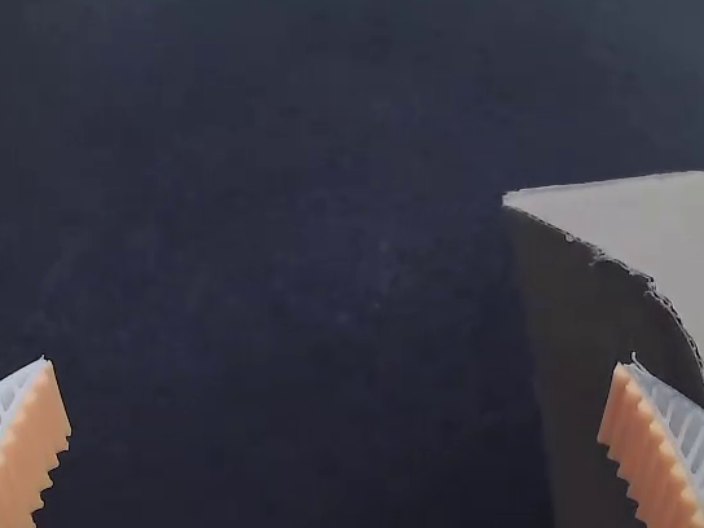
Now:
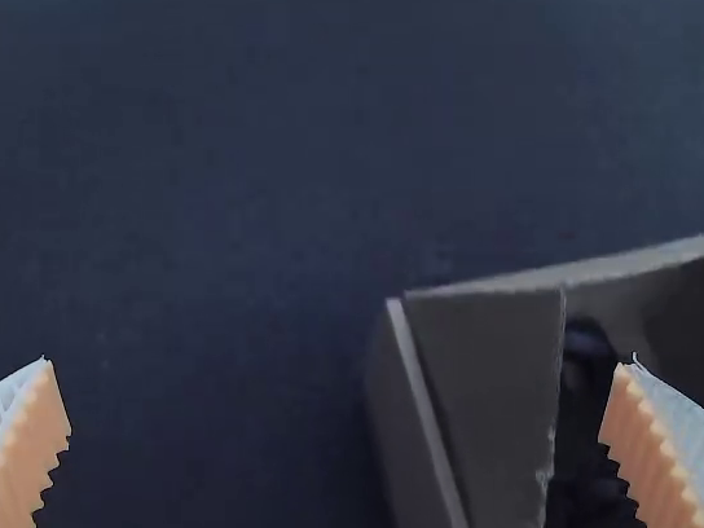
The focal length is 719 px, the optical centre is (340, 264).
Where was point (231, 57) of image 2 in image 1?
[349, 172]
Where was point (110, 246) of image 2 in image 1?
[182, 438]
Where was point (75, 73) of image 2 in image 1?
[142, 169]
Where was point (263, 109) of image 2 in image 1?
[391, 256]
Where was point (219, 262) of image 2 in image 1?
[327, 477]
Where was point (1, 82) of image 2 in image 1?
[44, 166]
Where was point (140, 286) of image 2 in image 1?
[221, 501]
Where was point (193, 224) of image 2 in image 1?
[295, 420]
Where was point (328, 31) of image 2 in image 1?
[472, 146]
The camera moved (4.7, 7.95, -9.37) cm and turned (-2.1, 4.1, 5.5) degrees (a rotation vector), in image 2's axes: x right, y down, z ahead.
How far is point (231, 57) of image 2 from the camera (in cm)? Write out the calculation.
Match in image 1: (349, 172)
Lens distortion: too large to triangulate
Estimated depth: about 46.1 cm
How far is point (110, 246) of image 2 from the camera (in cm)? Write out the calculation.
Match in image 1: (182, 438)
Lens distortion: too large to triangulate
Estimated depth: about 37.7 cm
